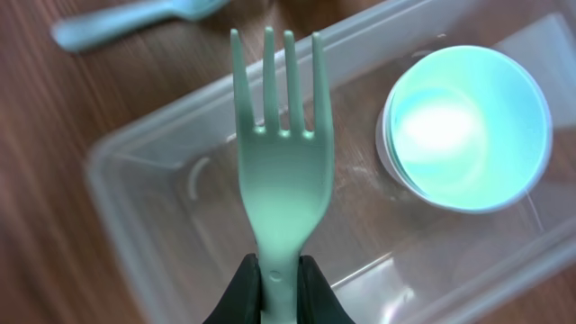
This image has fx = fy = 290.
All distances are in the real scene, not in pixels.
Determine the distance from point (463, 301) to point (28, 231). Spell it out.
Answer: thirty-nine centimetres
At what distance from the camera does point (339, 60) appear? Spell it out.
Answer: twenty-seven centimetres
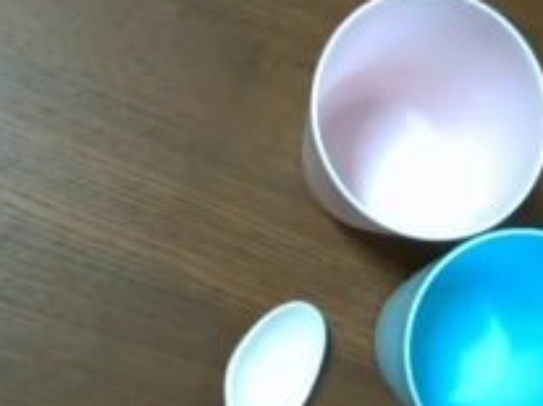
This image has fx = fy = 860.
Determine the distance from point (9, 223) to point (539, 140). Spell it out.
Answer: nineteen centimetres
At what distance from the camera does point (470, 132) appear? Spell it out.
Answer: thirty-two centimetres
